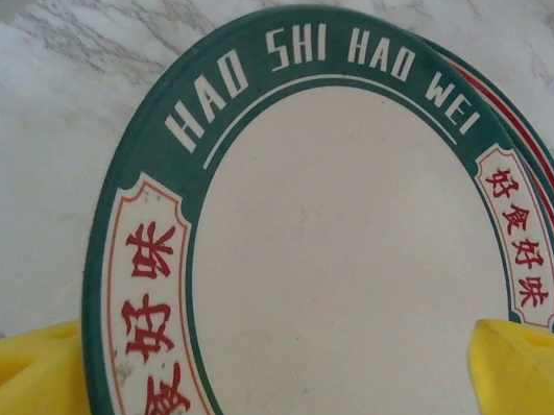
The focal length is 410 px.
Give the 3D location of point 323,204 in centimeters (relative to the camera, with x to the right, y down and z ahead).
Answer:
(1.8, -0.1, 15.5)

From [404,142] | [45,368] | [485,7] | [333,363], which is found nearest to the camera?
[45,368]

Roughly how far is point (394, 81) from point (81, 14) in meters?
0.12

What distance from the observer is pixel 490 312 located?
16.5 cm

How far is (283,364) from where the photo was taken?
0.438ft

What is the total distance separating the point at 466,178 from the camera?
171mm

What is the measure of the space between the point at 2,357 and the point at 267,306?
0.08 metres

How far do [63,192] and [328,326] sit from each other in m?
0.10

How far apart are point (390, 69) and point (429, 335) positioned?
4.15 inches

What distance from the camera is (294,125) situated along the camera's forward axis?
0.15 m

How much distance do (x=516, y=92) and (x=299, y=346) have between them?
0.20 metres

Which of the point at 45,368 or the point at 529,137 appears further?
the point at 529,137

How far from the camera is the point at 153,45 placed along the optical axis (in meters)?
0.16

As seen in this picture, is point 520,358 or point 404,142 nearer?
point 520,358

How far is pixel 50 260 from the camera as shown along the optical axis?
13.2 cm

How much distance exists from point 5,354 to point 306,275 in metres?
0.09

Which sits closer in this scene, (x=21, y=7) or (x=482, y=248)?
(x=21, y=7)

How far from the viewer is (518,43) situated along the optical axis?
0.795ft

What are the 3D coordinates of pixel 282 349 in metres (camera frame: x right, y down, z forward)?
(0.002, 0.047, 0.135)

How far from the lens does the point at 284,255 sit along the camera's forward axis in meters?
0.14

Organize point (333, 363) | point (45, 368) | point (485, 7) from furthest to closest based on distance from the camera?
point (485, 7) → point (333, 363) → point (45, 368)

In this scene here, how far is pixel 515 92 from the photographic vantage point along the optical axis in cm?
23.0

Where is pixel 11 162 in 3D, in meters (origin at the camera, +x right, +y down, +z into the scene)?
(-0.085, -0.015, 0.135)
